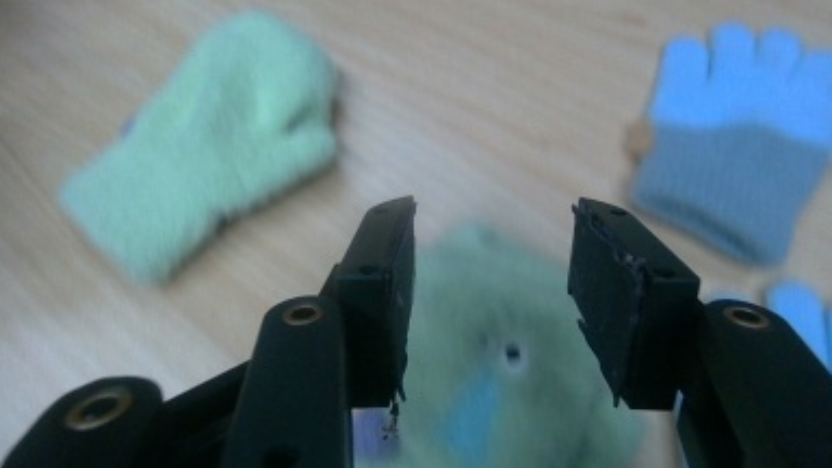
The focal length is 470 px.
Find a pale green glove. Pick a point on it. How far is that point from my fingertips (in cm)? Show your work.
Where the fingertips would meet: pixel (485, 243), depth ≈ 11.2 cm
Pale green glove: pixel (230, 137), depth ≈ 17.7 cm
Ahead = object depth − fingertip depth = 17.7 − 11.2 = 6.5 cm
Right of the fingertips ≈ -9.1 cm
Down from the fingertips ≈ -3.6 cm
Straight-line distance = √(ahead² + right² + down²) = √(6.5² + (-9.1)² + (-3.6)²) = 11.7 cm
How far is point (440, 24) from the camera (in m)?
0.234
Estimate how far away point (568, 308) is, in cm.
16.8
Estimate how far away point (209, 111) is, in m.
0.183
